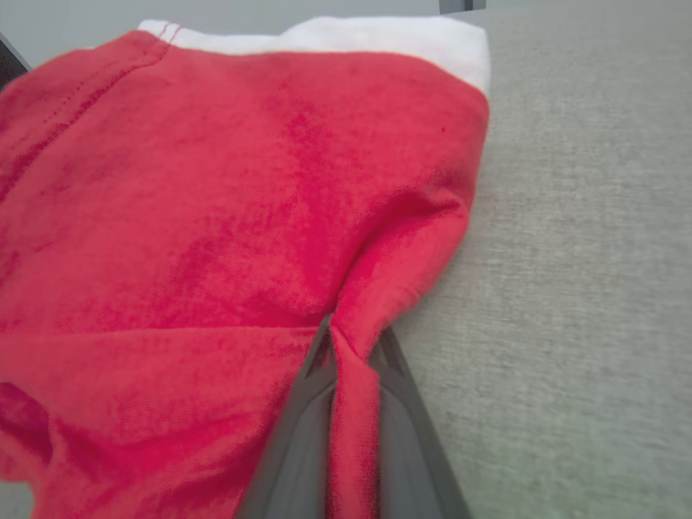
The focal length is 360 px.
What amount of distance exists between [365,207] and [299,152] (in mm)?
31

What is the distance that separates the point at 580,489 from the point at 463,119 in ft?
0.311

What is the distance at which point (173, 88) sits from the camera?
0.434 ft

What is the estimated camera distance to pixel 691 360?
0.079 metres

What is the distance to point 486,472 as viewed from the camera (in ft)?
0.252

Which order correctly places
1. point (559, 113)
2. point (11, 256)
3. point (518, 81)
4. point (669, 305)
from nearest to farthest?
point (669, 305) < point (11, 256) < point (559, 113) < point (518, 81)

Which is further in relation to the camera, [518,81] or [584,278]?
[518,81]

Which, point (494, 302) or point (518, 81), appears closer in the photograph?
point (494, 302)

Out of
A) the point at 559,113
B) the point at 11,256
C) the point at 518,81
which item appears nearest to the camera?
the point at 11,256

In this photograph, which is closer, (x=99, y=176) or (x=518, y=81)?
(x=99, y=176)

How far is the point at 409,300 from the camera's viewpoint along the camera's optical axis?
0.301 ft

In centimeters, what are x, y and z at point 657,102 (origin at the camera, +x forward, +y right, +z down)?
(13.7, 12.0, -6.0)

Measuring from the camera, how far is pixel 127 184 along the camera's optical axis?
120mm

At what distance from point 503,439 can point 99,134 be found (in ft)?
0.516

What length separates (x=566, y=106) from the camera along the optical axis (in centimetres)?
14.8

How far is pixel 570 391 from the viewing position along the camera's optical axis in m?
0.082

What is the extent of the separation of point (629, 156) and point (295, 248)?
11.7 centimetres

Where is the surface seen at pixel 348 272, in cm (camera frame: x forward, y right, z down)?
(9.9, 0.1, 0.4)

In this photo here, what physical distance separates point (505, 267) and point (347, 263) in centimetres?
4.8

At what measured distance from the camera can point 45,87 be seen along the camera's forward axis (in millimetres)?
133

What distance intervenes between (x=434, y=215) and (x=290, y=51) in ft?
0.242

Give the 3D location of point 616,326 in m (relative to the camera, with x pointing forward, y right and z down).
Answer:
(0.088, 0.069, 0.017)

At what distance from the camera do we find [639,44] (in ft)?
0.555
